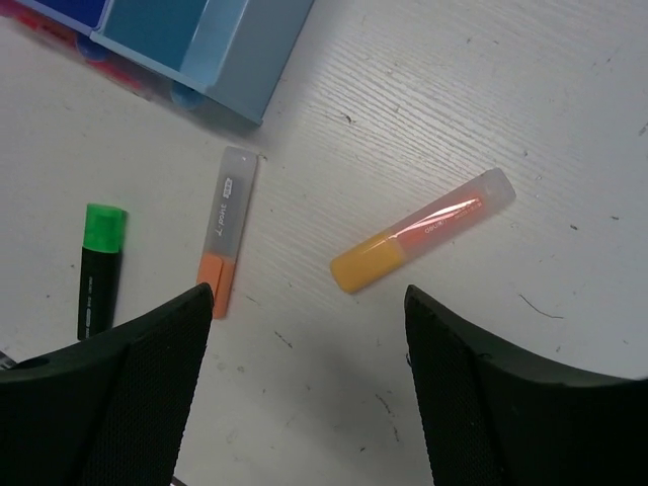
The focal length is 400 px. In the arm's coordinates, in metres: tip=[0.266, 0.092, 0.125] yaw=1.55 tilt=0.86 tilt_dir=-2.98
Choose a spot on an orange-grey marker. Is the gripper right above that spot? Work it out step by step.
Orange-grey marker: pixel (237, 166)
Spot straight below the gripper: (347, 268)
Offset right in the image ≈ -0.074 m
Offset up in the image ≈ 0.064 m
Image right, in the arm's axes = (cos(yaw), sin(yaw)) = (cos(1.55), sin(1.55)) = (0.021, 1.000)
Image up, in the arm's axes = (-sin(yaw), cos(yaw)) = (-1.000, 0.021)
Move = offset right × image right + offset up × image up = -0.074 × (0.021, 1.000) + 0.064 × (-1.000, 0.021) = (-0.066, -0.073) m
Goal = tip + move = (0.266, 0.092) + (-0.066, -0.073) = (0.200, 0.019) m
Distance to move = √((-0.066)² + (-0.073)²) = 0.098 m
Lined up (within 0.02 m)? 0.098 ≥ 0.02, so no
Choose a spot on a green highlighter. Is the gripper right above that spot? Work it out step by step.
Green highlighter: pixel (104, 220)
Spot straight below the gripper: (347, 268)
Offset right in the image ≈ -0.176 m
Offset up in the image ≈ 0.028 m
Image right, in the arm's axes = (cos(yaw), sin(yaw)) = (cos(1.55), sin(1.55)) = (0.021, 1.000)
Image up, in the arm's axes = (-sin(yaw), cos(yaw)) = (-1.000, 0.021)
Move = offset right × image right + offset up × image up = -0.176 × (0.021, 1.000) + 0.028 × (-1.000, 0.021) = (-0.032, -0.175) m
Goal = tip + move = (0.266, 0.092) + (-0.032, -0.175) = (0.234, -0.083) m
Distance to move = √((-0.032)² + (-0.175)²) = 0.178 m
Lined up (within 0.02 m)? 0.178 ≥ 0.02, so no
